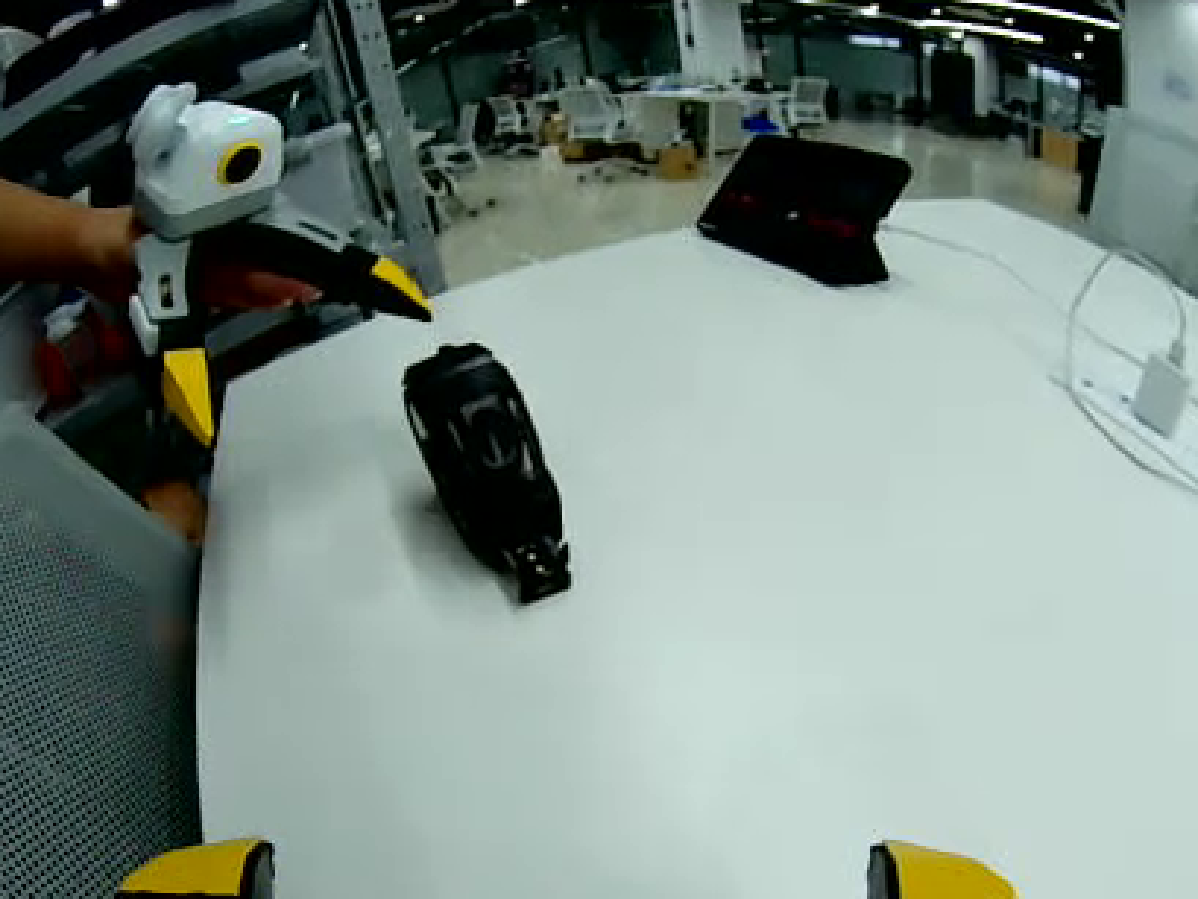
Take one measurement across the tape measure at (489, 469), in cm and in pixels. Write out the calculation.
Real size: about 12.0 cm
Edge pixels: (440, 346), (541, 599)
Apparent size = sqrt((541 - 440)^2 + (599 - 346)^2) = 272 px
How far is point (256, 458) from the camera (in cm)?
39.5
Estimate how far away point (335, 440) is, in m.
0.39
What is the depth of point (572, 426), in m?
0.36
